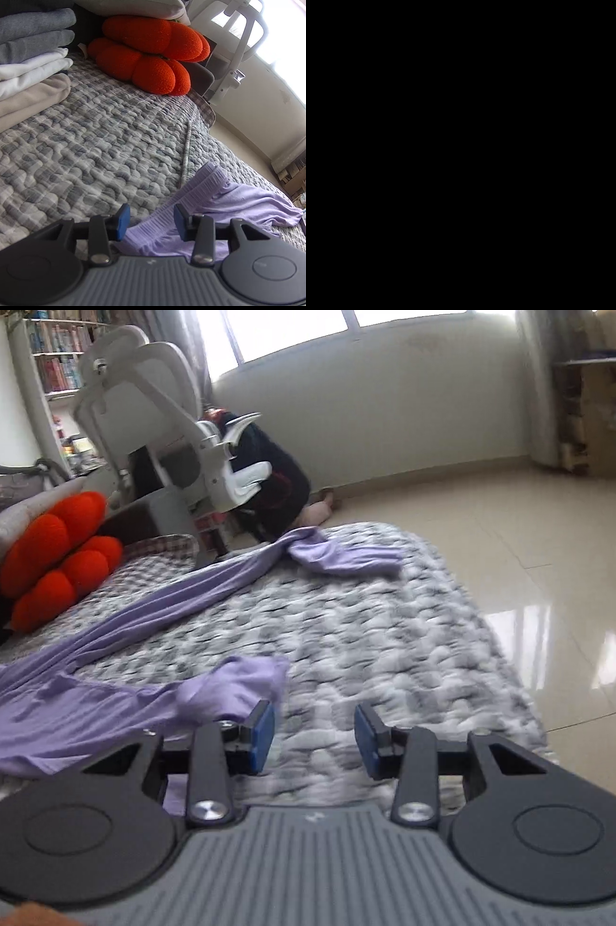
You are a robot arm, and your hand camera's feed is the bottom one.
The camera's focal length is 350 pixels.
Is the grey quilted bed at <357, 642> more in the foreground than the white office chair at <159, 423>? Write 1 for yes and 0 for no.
1
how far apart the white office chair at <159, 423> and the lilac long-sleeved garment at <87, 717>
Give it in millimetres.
984 mm.
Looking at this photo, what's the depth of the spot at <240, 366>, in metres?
1.810 m.
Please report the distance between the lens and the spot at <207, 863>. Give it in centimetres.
4.2 cm.
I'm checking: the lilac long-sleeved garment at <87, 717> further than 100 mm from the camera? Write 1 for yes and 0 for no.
1
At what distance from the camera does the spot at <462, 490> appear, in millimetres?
1718 mm.
